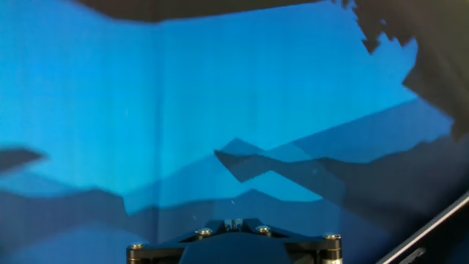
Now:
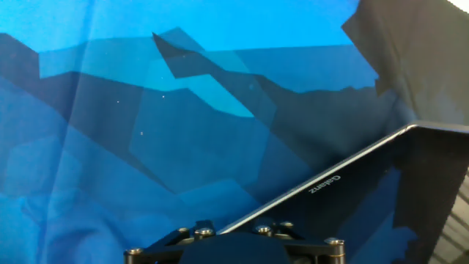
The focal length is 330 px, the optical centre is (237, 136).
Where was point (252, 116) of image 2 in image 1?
[320, 198]
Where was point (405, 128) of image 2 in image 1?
out of view
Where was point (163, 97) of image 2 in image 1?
[233, 202]
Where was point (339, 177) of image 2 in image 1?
[422, 252]
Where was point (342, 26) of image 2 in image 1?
[403, 82]
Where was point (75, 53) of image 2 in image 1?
[152, 187]
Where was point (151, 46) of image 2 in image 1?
[215, 162]
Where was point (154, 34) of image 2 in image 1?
[215, 150]
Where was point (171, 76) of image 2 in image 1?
[236, 182]
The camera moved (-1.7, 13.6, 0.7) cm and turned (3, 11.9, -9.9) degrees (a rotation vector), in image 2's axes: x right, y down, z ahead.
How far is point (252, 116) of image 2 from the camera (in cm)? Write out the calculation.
In image 1: (320, 198)
Lens distortion: small
Without the rotation = (320, 198) rotated by (-3, -11.9, 9.9) degrees = (238, 222)
Shift in y = 222 - 116 = 106 px
Pixels from centre = 222 - 136 = 86 px
Depth = (focal length * move down - pixels from centre * move ahead) / shift = (330 * 13.6 - 86 * 0.7) / 106 = (4488 - 60.2) / 106 = 4427.8 / 106 = 41.8 cm
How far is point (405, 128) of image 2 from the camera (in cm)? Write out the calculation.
In image 1: out of view, so can't triangulate
Estimated depth ~ 47.4 cm
